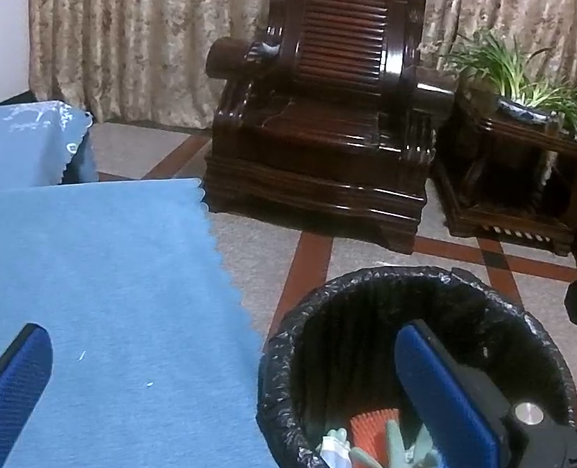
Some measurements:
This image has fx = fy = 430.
The camera depth at pixel x=8, y=171 is 0.7 m.
The depth of pixel x=219, y=35 is 2.1 m.
The distance from the camera to pixel x=377, y=298 is 0.5 m.
When pixel x=246, y=228 and pixel x=299, y=308 are compared by distance to the camera, the closer is pixel x=299, y=308.
The distance from the camera to pixel x=182, y=122 comes out to 2.3 m.
Pixel x=322, y=100 lies at roughly 1.8 m from the camera.
In the real scene, pixel x=182, y=122 and pixel x=219, y=35 are separated by 0.5 m, point to point.
